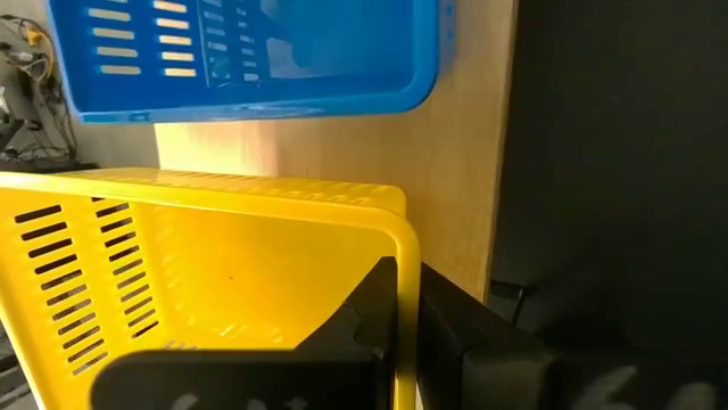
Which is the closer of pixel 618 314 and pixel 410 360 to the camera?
pixel 410 360

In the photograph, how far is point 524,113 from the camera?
0.790ft

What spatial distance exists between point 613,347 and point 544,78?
0.617 feet

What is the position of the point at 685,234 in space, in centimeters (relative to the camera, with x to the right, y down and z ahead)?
(18.8, 1.5, 21.5)

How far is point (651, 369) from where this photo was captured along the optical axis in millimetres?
35

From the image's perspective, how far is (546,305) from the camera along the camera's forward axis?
0.873 feet

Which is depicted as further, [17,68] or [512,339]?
[17,68]

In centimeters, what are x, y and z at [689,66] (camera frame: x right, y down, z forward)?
(17.3, -7.6, 19.6)

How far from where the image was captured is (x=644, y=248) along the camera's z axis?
0.746 ft

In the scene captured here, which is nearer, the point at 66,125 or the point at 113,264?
the point at 113,264

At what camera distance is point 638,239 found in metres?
0.227

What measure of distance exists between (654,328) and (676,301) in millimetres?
23

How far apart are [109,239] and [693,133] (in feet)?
1.007

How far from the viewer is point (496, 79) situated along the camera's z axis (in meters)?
0.118

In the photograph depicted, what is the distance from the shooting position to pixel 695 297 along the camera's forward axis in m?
0.221

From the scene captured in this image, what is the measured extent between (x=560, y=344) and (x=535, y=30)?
8.55 inches

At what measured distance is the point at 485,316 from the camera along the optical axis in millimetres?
69
